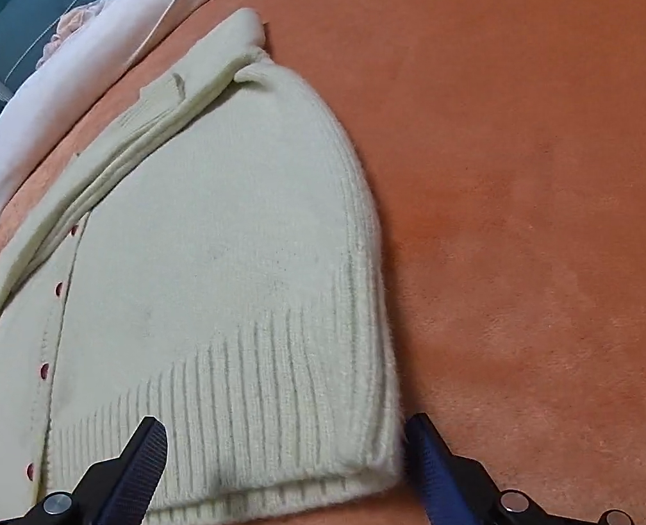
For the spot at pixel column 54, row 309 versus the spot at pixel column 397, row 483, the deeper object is the spot at pixel column 54, row 309.
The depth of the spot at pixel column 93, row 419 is 165 mm.
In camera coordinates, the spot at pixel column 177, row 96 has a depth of 307 mm.
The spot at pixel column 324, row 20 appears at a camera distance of 328 mm.
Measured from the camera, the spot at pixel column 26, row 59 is 1231 mm away.
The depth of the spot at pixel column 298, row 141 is 199 mm.
